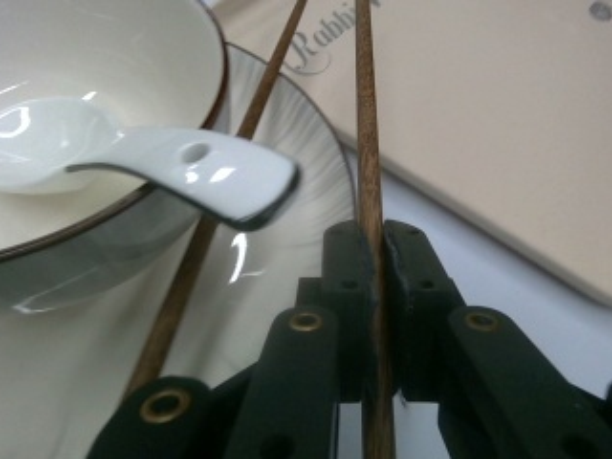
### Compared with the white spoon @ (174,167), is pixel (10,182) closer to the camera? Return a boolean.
false

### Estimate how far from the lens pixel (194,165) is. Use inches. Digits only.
3.1

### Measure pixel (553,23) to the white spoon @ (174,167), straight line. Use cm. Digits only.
32.2

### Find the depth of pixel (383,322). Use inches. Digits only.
3.5

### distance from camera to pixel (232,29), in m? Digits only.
0.234

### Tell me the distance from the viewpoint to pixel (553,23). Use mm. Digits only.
288

